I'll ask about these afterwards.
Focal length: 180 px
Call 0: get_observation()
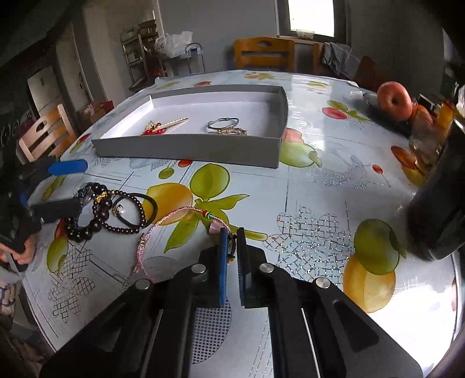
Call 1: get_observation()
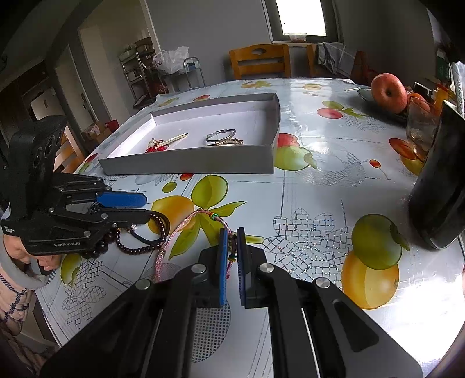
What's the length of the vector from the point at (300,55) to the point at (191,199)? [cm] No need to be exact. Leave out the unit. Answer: 129
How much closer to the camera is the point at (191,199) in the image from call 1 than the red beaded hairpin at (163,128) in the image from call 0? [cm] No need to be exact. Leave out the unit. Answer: 7
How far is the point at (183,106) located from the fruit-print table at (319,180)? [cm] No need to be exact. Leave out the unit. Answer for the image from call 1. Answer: 32
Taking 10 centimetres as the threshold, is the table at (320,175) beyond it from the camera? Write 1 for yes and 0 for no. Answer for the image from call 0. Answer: 1
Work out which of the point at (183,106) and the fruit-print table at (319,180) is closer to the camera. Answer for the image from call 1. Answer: fruit-print table at (319,180)
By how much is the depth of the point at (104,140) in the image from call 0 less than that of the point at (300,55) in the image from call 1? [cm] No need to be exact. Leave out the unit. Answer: 69
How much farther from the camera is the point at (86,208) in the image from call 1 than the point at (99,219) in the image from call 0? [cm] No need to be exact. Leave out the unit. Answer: 8
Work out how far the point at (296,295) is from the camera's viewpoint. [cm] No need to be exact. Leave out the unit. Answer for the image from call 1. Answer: 6
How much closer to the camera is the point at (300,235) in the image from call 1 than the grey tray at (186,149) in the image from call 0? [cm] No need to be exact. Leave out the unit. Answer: 6
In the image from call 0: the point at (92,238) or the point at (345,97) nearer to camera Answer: point at (92,238)
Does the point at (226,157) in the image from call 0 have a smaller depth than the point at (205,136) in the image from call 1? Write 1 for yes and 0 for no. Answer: 1
